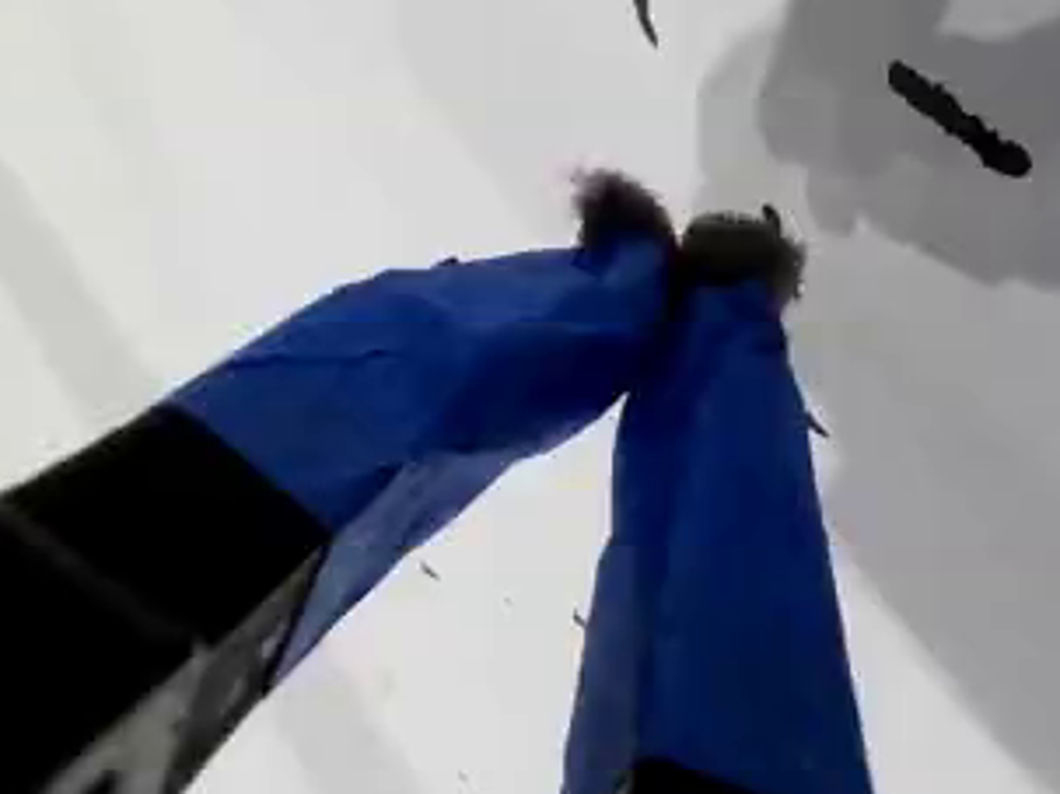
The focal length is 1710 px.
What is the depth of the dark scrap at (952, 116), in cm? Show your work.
Real size ≈ 1.9 cm
Opposite edges: (889, 66), (1028, 177)
Size in pixels = √((1028 − 889)² + (177 − 66)²) = 178 px
Distance = focal length × real size ÷ size in pixels = 1710 × 1.9 ÷ 178 = 18.3 cm
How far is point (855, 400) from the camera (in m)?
0.19
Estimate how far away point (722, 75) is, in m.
0.19
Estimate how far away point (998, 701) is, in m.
0.19
